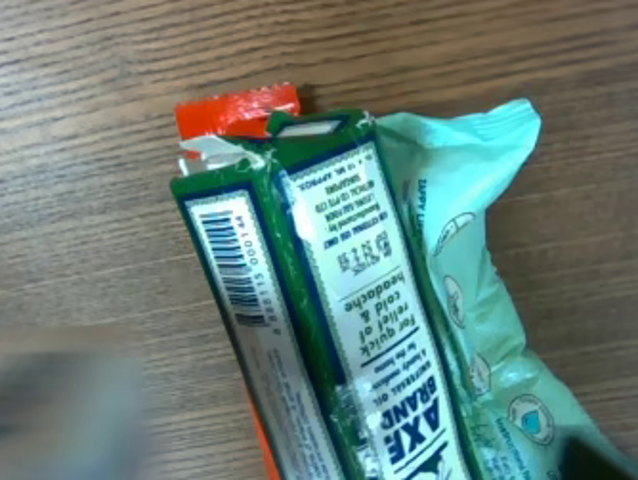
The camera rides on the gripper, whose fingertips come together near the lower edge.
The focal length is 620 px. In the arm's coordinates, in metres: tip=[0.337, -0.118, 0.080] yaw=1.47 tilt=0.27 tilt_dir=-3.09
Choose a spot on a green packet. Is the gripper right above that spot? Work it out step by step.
Green packet: pixel (329, 306)
Going straight down, the gripper lands at: (295, 392)
Gap right in the image ≈ 0.006 m
Gap up in the image ≈ 0.019 m
Image right, in the arm's axes = (cos(yaw), sin(yaw)) = (cos(1.47), sin(1.47)) = (0.101, 0.995)
Image up, in the arm's axes = (-sin(yaw), cos(yaw)) = (-0.995, 0.101)
Move = gap right * image right + gap up * image up = 0.006 * (0.101, 0.995) + 0.019 * (-0.995, 0.101) = (-0.018, 0.008) m
New position = tip + move = (0.337, -0.118) + (-0.018, 0.008) = (0.319, -0.110) m
Length of the move = sqrt((-0.018)^2 + 0.008^2) = 0.01970 m
Lined up (within 0.02 m)? 0.01970 < 0.02, so yes
